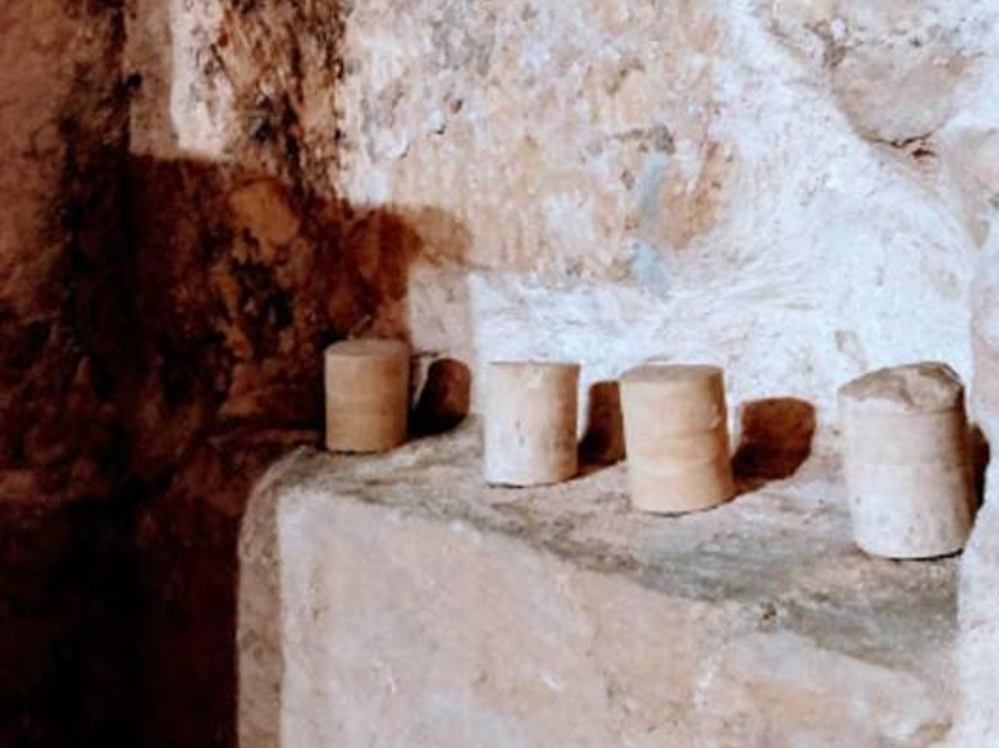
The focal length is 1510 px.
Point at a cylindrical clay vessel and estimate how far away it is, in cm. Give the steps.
Location: (907, 460)
Opposite edges: (900, 368), (915, 554)
Apparent size = sqrt((915 - 900)^2 + (554 - 368)^2) = 187 px
Physical size: about 9.5 cm
Depth = focal length * physical size / apparent size = 1510 * 9.5 / 187 = 76.7 cm
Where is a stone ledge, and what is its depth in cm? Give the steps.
Location: (671, 556)
Opposite edges: (281, 466), (954, 607)
Apparent size = sqrt((954 - 281)^2 + (607 - 466)^2) = 688 px
Physical size: about 37.9 cm
Depth = focal length * physical size / apparent size = 1510 * 37.9 / 688 = 83.2 cm
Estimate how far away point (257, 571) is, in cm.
100.2
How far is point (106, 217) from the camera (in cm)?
114.3
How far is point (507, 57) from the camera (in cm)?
106.3
